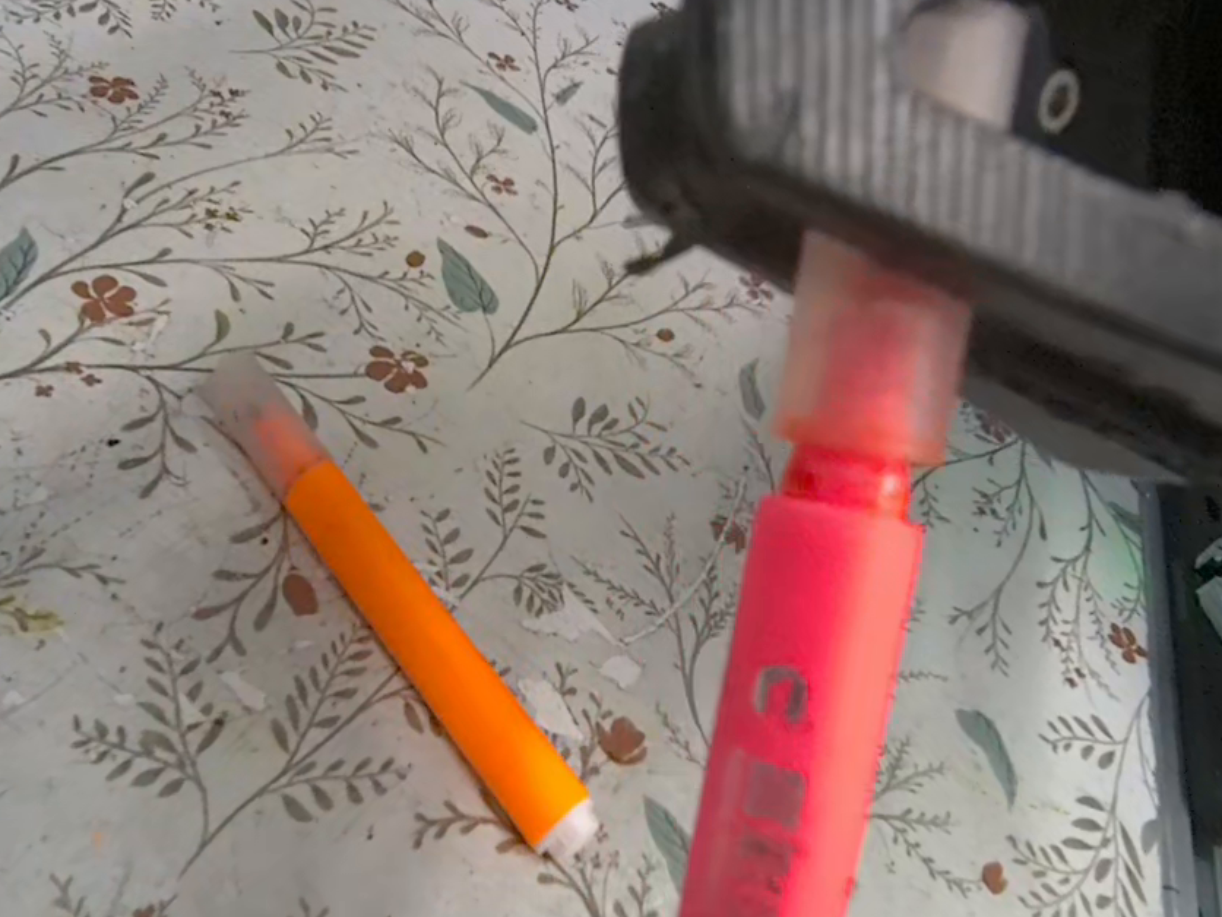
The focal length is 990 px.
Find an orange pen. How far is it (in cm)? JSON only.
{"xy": [513, 759], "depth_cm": 20.2}
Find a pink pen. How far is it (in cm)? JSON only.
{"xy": [874, 326], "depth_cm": 8.3}
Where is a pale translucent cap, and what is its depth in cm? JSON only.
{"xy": [250, 405], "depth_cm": 23.1}
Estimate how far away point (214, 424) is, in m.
0.238
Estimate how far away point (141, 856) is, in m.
0.175
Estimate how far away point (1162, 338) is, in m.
0.076
